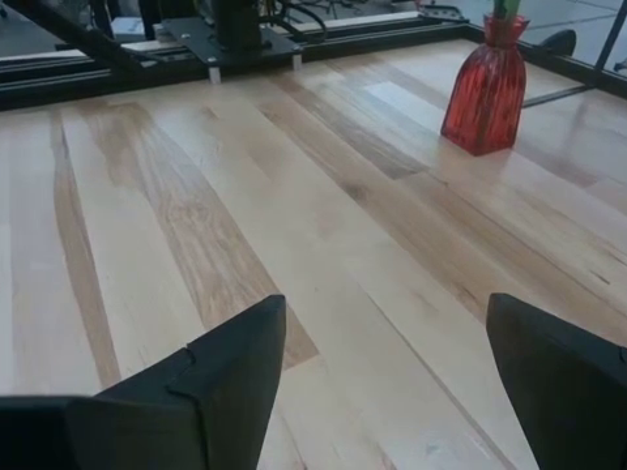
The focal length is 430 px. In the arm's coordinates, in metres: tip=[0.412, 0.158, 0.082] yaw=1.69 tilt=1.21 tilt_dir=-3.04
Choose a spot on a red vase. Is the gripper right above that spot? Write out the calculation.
Red vase: pixel (486, 98)
Going straight down, the gripper lands at: (361, 466)
Offset right in the picture ~ 0.110 m
Offset up in the picture ~ 0.282 m
Picture right, in the arm's axes = (cos(yaw), sin(yaw)) = (cos(1.69), sin(1.69)) = (-0.119, 0.993)
Picture up, in the arm's axes = (-sin(yaw), cos(yaw)) = (-0.993, -0.119)
Move = offset right * picture right + offset up * picture up = 0.110 * (-0.119, 0.993) + 0.282 * (-0.993, -0.119) = (-0.293, 0.076) m
New position = tip + move = (0.412, 0.158) + (-0.293, 0.076) = (0.119, 0.234) m
Distance to move = sqrt((-0.293)**2 + 0.076**2) = 0.303 m
Lined up (within 0.02 m)? 0.303 >= 0.02, so no
